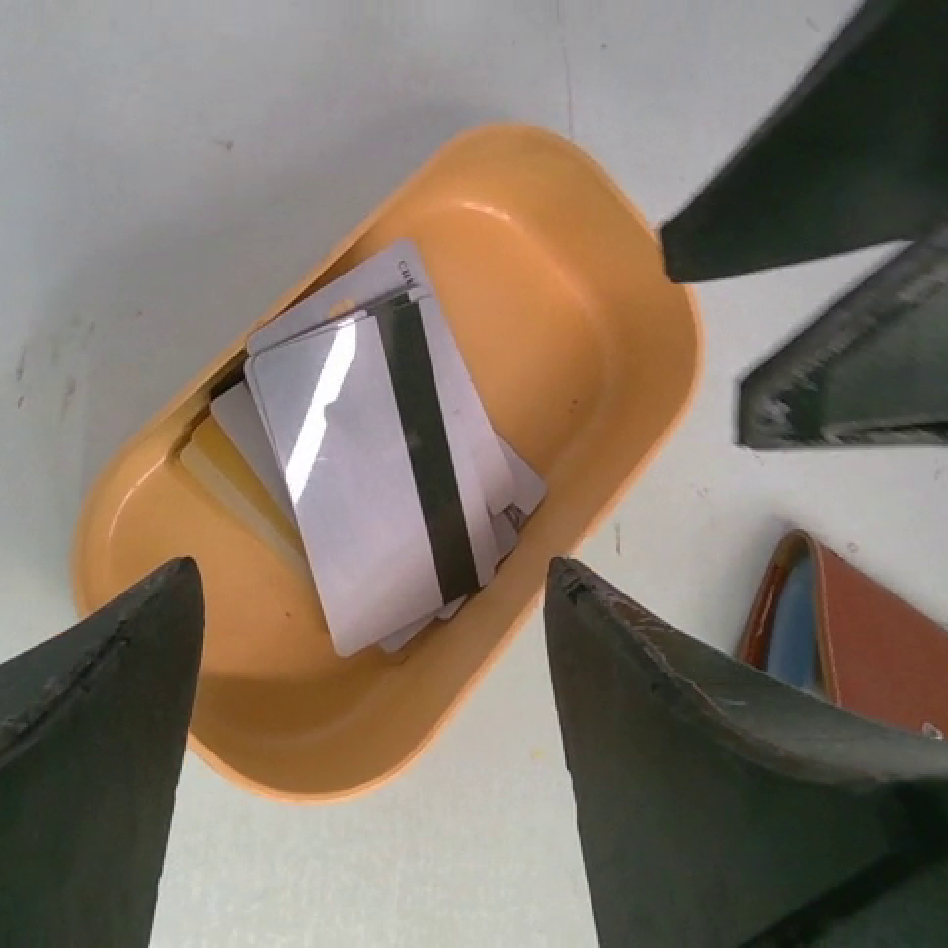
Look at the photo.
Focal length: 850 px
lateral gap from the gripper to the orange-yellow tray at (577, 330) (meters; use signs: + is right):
+0.07
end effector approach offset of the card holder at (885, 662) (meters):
0.05
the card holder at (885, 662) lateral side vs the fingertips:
right
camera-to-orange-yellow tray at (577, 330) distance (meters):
0.28
